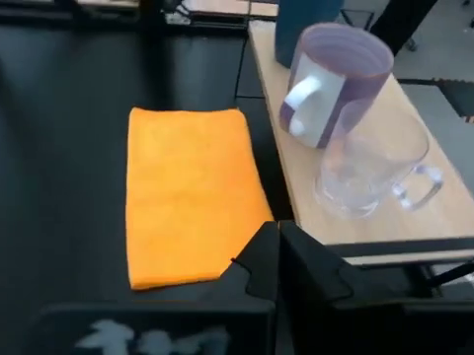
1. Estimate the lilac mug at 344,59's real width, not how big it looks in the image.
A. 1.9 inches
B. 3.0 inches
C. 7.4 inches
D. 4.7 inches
B
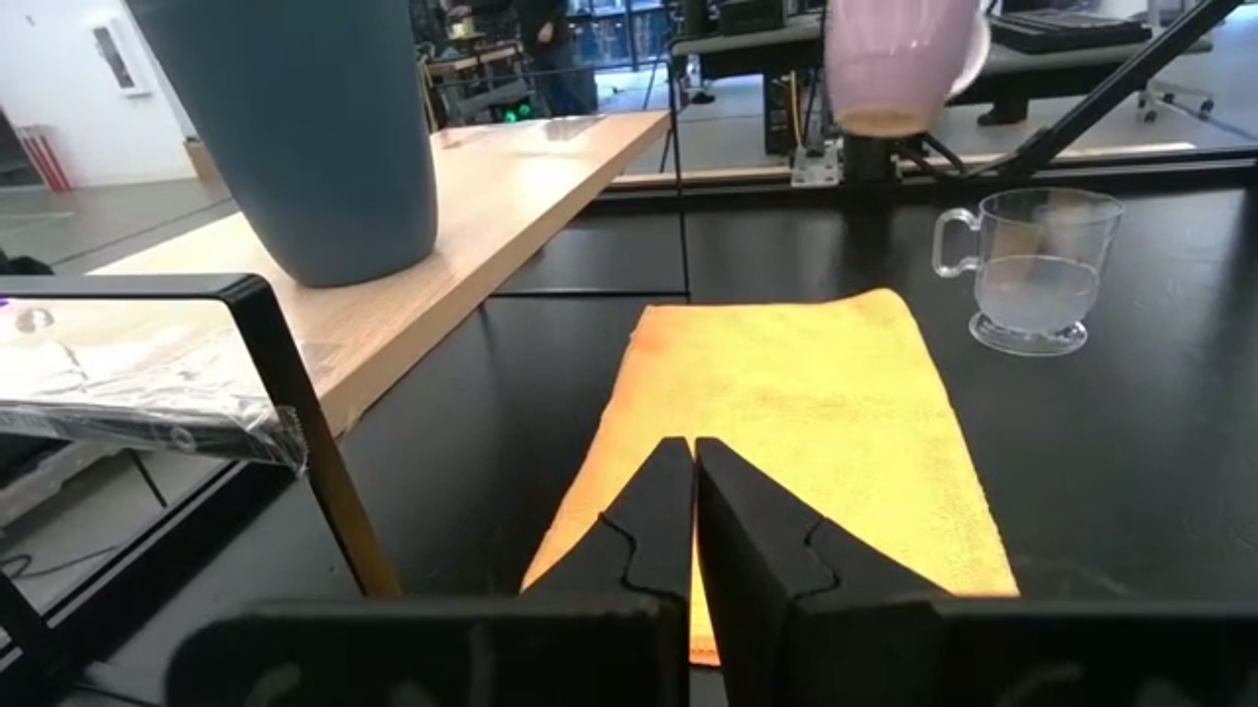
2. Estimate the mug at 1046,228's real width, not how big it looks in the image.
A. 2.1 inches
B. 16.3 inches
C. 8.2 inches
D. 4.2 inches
D
